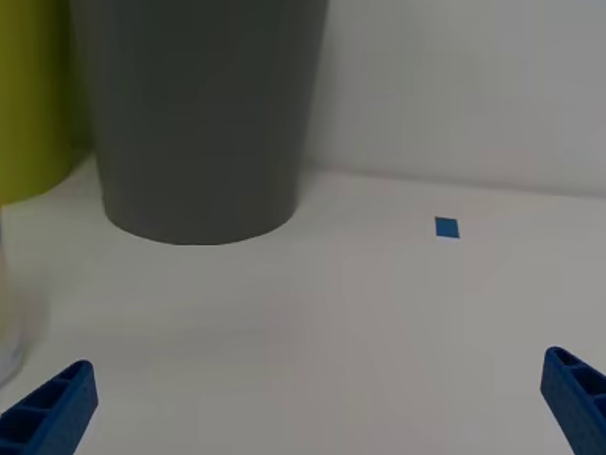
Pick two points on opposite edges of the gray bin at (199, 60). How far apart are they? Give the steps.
Physical size ≈ 16.0 cm
Opposite edges: (83, 65), (312, 83)
Size in pixels = √((312 − 83)² + (83 − 65)²) = 230 px
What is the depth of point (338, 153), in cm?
60.7
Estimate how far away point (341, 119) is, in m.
0.592
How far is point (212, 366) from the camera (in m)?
0.319
